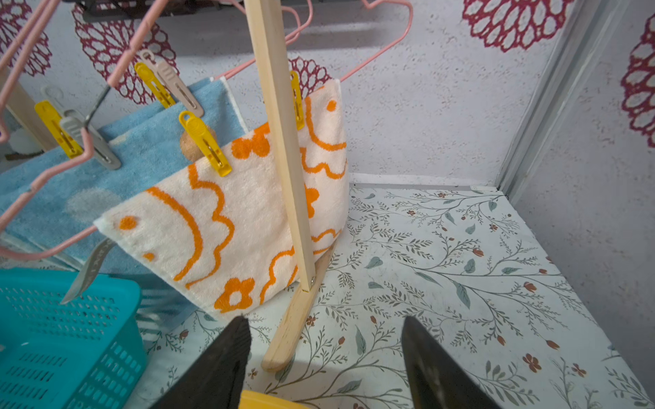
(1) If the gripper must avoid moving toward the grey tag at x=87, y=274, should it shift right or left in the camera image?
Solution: Right.
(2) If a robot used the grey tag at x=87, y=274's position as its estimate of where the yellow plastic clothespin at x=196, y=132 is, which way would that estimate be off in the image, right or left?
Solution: Left.
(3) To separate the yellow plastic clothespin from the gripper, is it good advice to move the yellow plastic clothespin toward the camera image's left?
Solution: Yes.
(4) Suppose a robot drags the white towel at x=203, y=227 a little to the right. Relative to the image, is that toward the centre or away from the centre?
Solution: Toward the centre.
